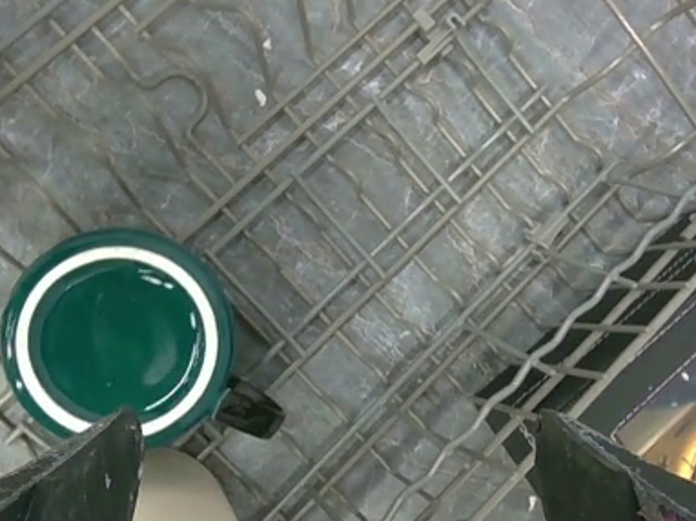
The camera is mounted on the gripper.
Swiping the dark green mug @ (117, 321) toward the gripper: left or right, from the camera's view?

right

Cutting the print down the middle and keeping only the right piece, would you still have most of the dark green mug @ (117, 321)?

no

